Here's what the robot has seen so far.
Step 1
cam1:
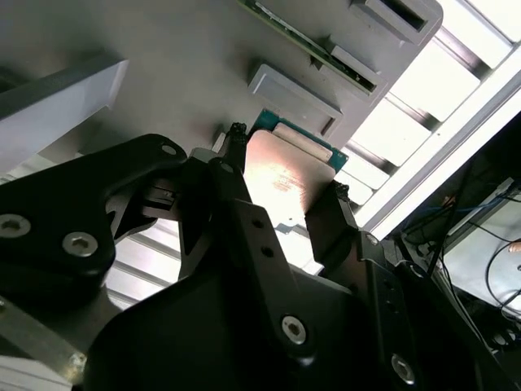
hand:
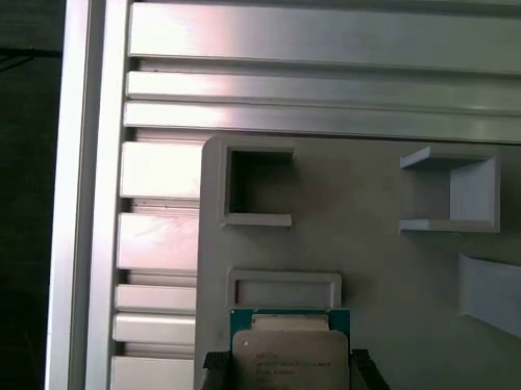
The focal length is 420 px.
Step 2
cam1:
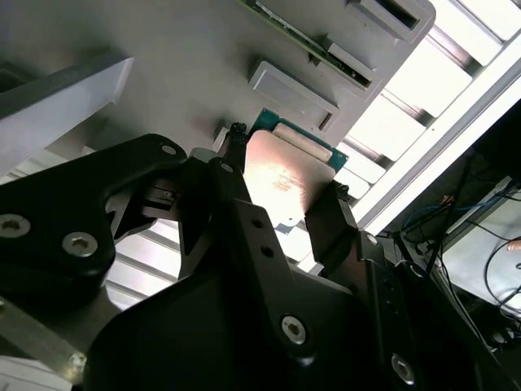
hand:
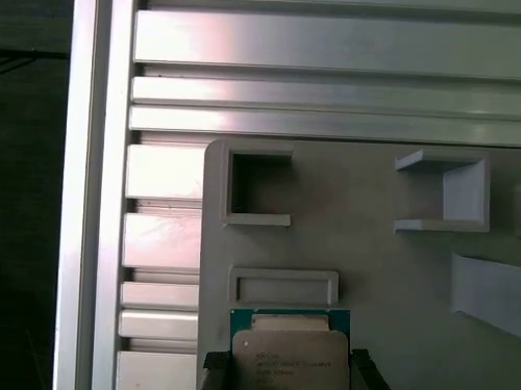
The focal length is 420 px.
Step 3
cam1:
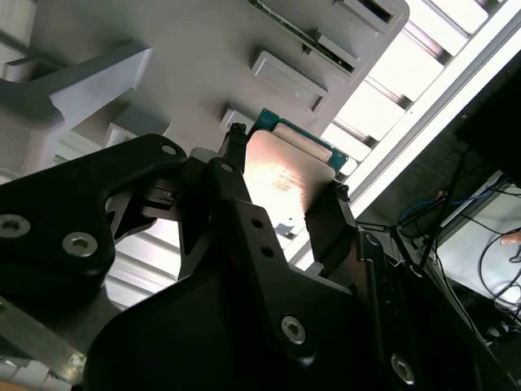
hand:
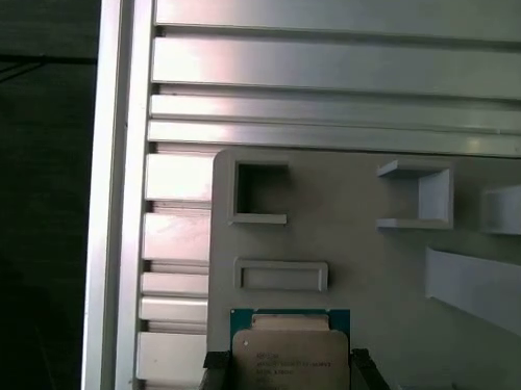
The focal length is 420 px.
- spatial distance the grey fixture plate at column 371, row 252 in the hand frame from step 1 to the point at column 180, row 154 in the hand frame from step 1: 4.6 inches
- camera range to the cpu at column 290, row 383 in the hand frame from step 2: 5.7 inches
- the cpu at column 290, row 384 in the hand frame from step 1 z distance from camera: 5.8 inches
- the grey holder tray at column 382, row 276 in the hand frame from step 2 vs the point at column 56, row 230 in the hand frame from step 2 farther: the point at column 56, row 230 in the hand frame from step 2
